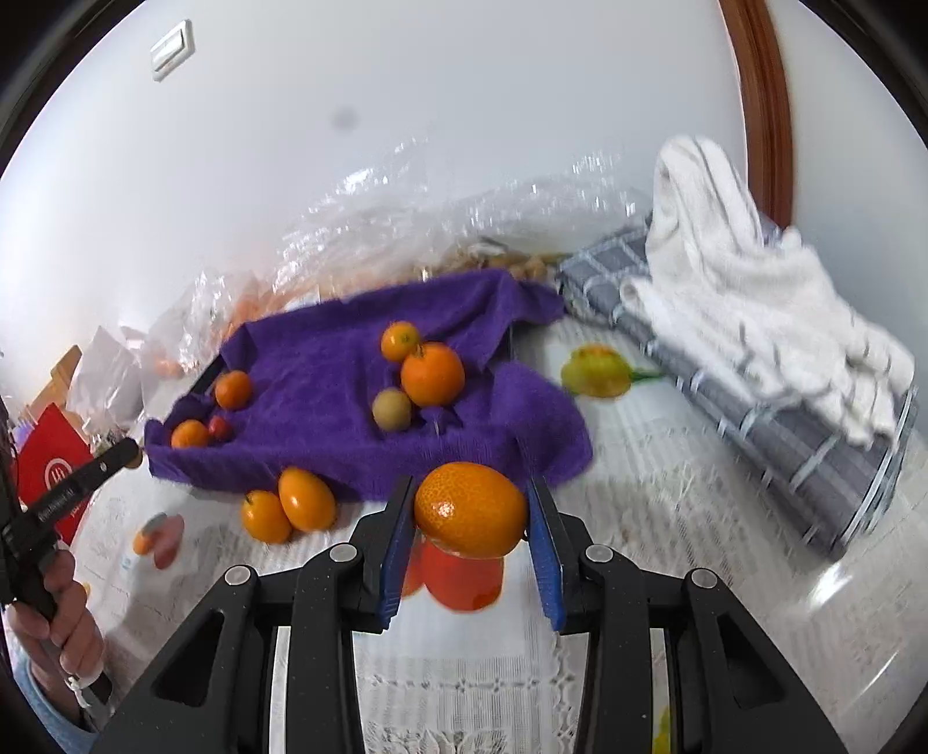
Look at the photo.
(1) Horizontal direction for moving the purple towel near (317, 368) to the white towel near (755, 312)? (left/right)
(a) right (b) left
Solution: (a) right
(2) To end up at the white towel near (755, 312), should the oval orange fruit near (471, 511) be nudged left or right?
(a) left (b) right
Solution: (b) right
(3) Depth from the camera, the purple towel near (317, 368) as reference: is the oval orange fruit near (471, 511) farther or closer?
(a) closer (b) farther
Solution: (a) closer
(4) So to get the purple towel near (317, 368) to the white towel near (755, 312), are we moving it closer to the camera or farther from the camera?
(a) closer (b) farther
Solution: (a) closer
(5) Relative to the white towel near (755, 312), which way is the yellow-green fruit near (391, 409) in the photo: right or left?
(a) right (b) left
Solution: (b) left
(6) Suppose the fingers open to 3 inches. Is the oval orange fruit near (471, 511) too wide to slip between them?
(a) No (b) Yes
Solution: (a) No
